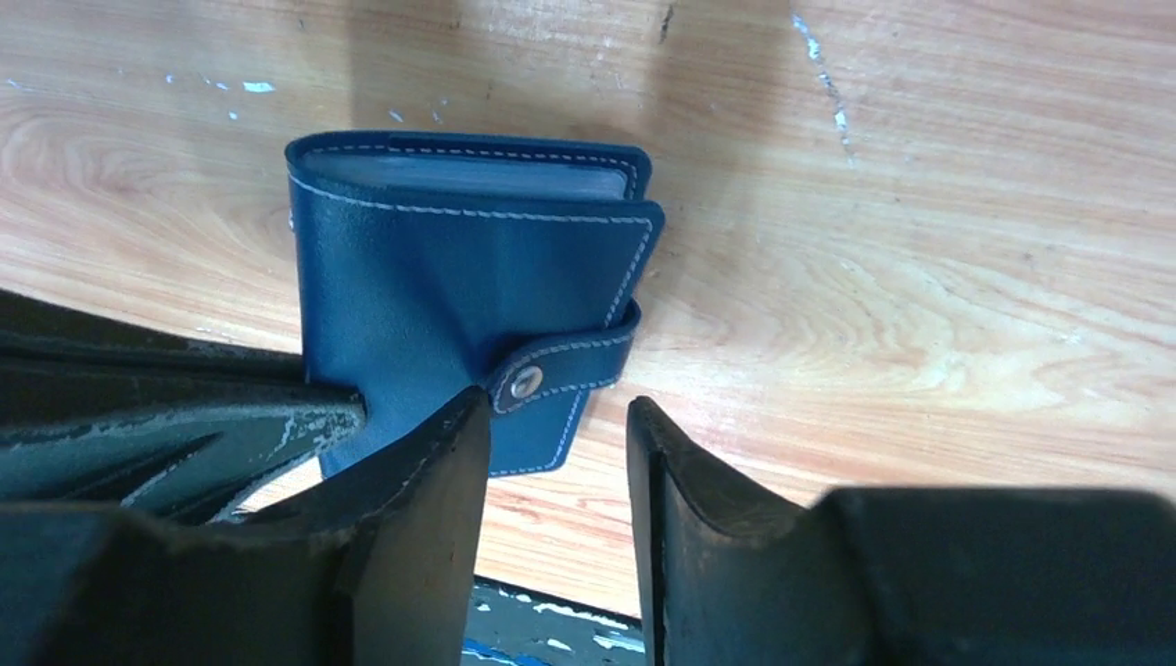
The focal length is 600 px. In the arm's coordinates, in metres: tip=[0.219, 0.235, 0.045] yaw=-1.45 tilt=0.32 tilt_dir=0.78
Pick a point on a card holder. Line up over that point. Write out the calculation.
Card holder: pixel (476, 236)
Spot straight below the gripper: (560, 396)
Gap right in the image ≈ -0.012 m
Gap up in the image ≈ 0.050 m
Image right, in the arm's axes = (cos(yaw), sin(yaw)) = (cos(-1.45), sin(-1.45)) = (0.121, -0.993)
Image up, in the arm's axes = (-sin(yaw), cos(yaw)) = (0.993, 0.121)
Move = gap right × image right + gap up × image up = -0.012 × (0.121, -0.993) + 0.050 × (0.993, 0.121) = (0.048, 0.018) m
Target = tip + move = (0.219, 0.235) + (0.048, 0.018) = (0.267, 0.253) m
Length of the move = √(0.048² + 0.018²) = 0.051 m
Lined up before moving (within 0.02 m)? 0.051 ≥ 0.02, so no
